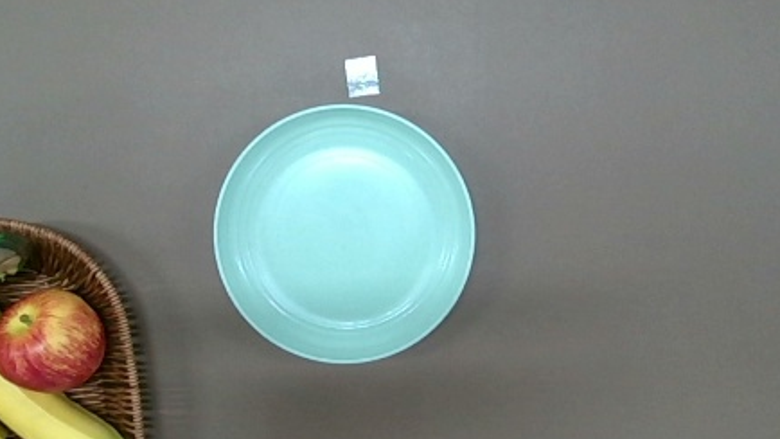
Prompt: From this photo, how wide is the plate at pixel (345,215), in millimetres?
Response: 199

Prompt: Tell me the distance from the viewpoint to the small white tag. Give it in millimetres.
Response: 545

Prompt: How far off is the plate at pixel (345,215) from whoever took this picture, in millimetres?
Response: 548

